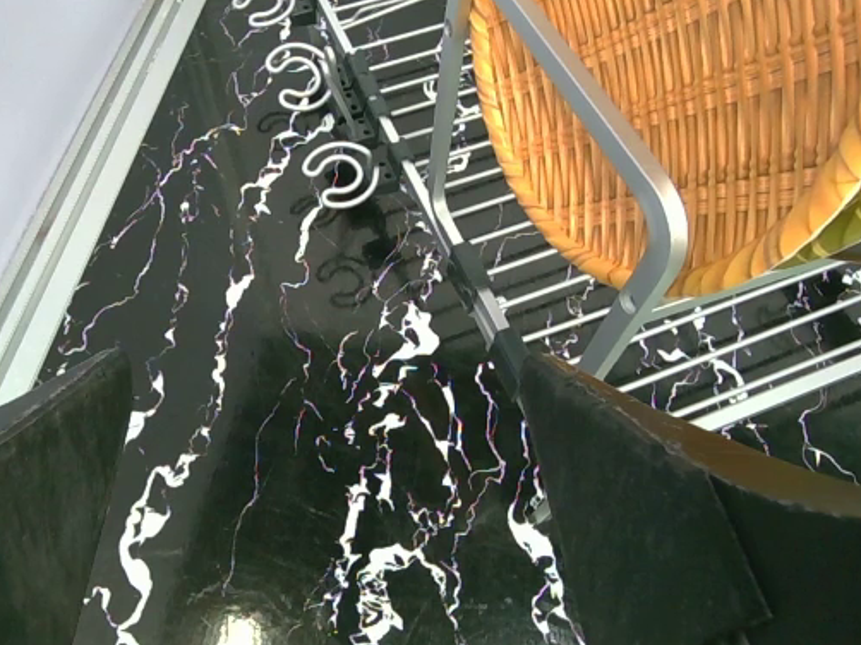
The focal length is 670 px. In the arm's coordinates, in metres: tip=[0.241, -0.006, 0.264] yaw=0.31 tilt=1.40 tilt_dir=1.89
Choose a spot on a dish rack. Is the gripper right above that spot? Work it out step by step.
Dish rack: pixel (400, 86)
Where the gripper would land: (352, 554)
Offset right in the image ~ 0.037 m
Offset up in the image ~ 0.352 m
Image right, in the arm's axes = (cos(yaw), sin(yaw)) = (cos(0.31), sin(0.31)) = (0.952, 0.305)
Image up, in the arm's axes = (-sin(yaw), cos(yaw)) = (-0.305, 0.952)
Move = offset right * image right + offset up * image up = 0.037 * (0.952, 0.305) + 0.352 * (-0.305, 0.952) = (-0.072, 0.346) m
New position = tip + move = (0.241, -0.006) + (-0.072, 0.346) = (0.169, 0.340) m
Distance to move = sqrt((-0.072)**2 + 0.346**2) = 0.353 m
Lined up (within 0.02 m)? 0.353 >= 0.02, so no
